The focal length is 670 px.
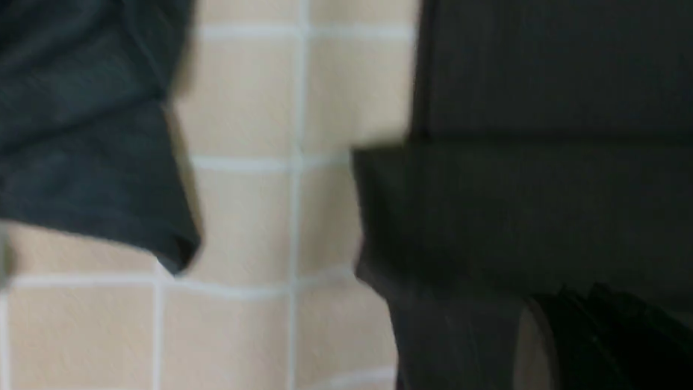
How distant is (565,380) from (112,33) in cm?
15.0

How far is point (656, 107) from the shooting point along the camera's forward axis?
0.218 meters

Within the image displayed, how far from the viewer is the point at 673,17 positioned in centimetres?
21.1

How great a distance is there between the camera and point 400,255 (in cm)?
21.1

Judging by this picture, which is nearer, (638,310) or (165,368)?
(638,310)

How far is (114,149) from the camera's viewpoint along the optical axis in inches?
7.44

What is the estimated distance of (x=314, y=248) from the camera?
21.1 cm

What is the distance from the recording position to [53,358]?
0.206 meters

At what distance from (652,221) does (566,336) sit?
14.4 cm

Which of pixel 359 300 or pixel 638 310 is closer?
pixel 638 310

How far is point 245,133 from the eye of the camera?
0.656 feet

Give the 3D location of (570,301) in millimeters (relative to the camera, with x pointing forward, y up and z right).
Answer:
(111, -17, 36)

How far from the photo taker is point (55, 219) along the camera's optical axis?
0.188m

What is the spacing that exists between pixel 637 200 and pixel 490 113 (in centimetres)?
5.8

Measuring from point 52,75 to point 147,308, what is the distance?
0.246 ft

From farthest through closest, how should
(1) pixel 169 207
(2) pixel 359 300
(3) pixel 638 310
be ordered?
(2) pixel 359 300
(1) pixel 169 207
(3) pixel 638 310

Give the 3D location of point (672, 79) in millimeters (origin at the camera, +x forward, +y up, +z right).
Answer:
(217, 37, 103)

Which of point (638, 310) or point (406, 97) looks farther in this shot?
point (406, 97)

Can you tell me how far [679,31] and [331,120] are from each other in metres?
0.112

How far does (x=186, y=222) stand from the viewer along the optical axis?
19.3 centimetres

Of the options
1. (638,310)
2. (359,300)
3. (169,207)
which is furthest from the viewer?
(359,300)

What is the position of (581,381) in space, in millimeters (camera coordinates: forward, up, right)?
(88, -24, 30)

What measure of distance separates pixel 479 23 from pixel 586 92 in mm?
41
